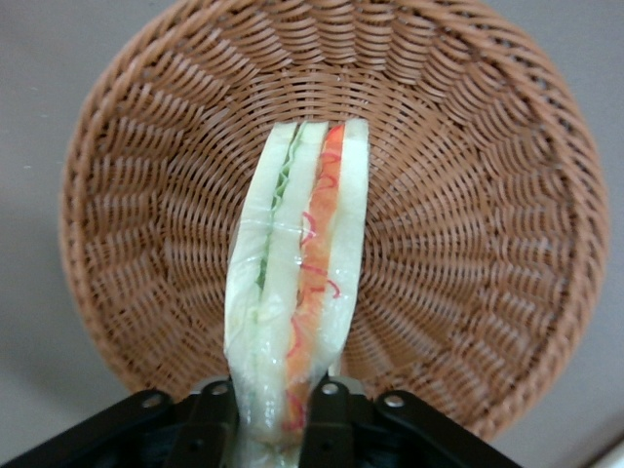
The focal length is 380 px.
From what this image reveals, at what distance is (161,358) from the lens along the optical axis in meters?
0.249

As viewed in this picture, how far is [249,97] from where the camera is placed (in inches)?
8.98

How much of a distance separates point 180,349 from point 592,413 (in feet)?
0.986

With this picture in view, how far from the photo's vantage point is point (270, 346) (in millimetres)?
127

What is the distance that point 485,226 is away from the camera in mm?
232

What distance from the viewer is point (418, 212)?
0.233m

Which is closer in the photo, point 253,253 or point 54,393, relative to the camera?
point 253,253

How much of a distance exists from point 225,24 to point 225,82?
0.038 metres

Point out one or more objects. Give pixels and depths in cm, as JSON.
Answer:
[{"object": "sandwich", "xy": [297, 283], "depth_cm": 13.8}, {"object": "reddish-brown woven basket", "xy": [468, 215], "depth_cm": 23.0}]

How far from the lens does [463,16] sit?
0.553ft

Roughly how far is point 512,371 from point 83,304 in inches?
10.04

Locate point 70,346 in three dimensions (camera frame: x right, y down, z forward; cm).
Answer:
(-19.3, 8.5, 29.6)

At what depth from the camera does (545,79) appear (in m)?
0.170

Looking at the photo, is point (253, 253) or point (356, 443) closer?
point (356, 443)

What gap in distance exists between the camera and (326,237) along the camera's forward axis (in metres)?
0.146

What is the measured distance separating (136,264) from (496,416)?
0.781 feet

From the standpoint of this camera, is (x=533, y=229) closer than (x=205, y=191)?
Yes

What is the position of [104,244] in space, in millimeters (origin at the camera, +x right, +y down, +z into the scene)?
(-126, 3, 226)
